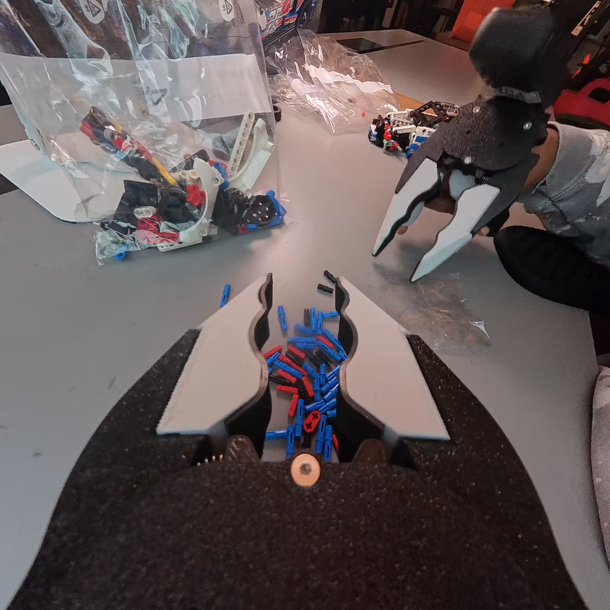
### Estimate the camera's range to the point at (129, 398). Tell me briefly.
About 7 cm.

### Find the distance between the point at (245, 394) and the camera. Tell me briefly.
Somewhere near 7 cm.

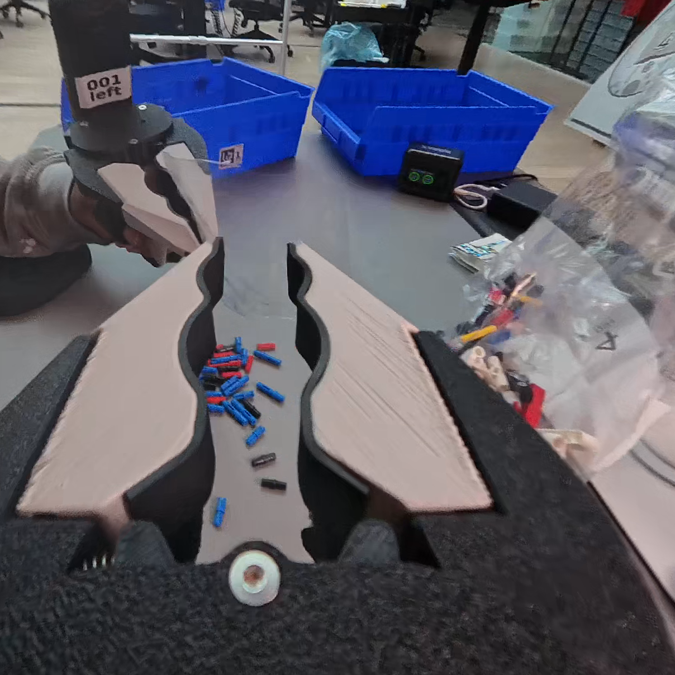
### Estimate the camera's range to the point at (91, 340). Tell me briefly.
About 9 cm.

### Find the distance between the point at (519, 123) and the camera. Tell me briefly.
Somewhere near 68 cm.

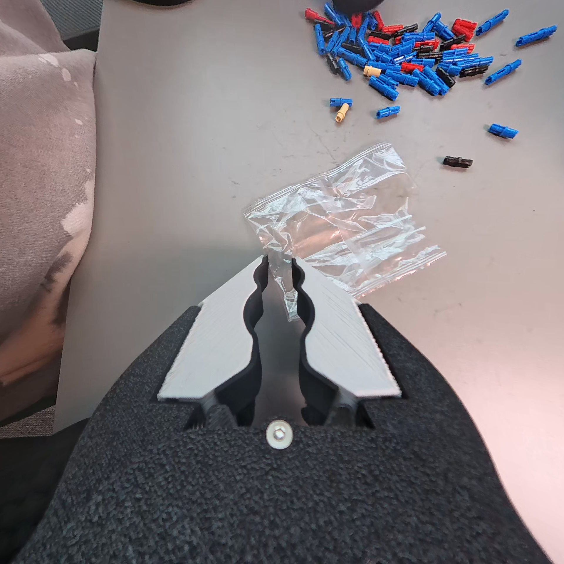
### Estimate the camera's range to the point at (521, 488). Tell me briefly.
About 13 cm.

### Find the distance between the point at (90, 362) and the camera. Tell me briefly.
Somewhere near 16 cm.

